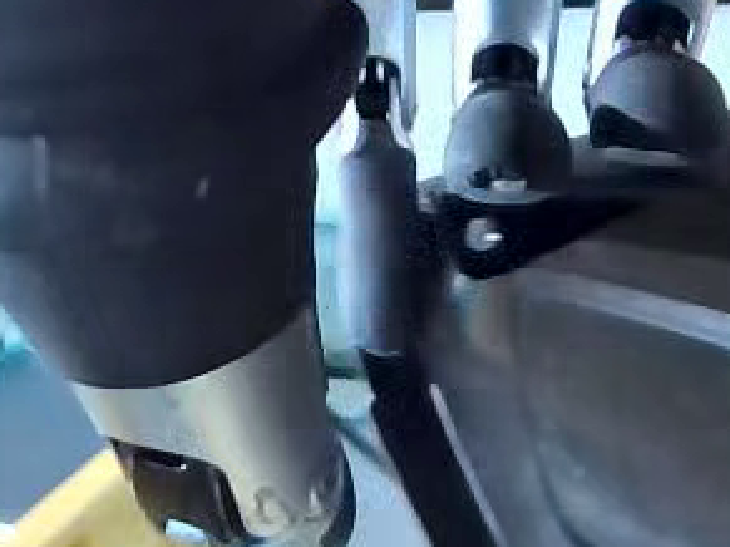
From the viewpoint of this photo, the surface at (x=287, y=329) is 9 cm away.
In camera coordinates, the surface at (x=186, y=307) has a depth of 8 cm.
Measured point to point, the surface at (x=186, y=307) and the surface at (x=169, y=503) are 4 cm apart.
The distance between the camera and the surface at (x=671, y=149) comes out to 13 cm.
